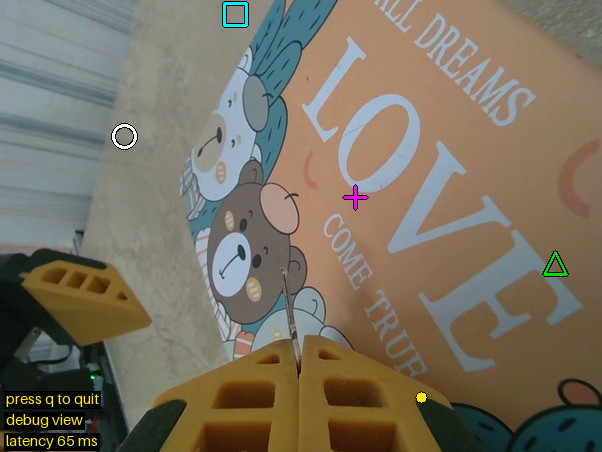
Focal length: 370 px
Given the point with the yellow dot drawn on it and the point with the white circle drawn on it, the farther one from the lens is the point with the white circle drawn on it.
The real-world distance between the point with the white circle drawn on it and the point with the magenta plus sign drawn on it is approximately 48 cm.
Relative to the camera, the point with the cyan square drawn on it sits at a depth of 30 cm.
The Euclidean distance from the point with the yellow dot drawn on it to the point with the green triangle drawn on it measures 3 cm.
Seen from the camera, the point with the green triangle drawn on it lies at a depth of 6 cm.
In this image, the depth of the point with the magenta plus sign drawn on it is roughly 10 cm.
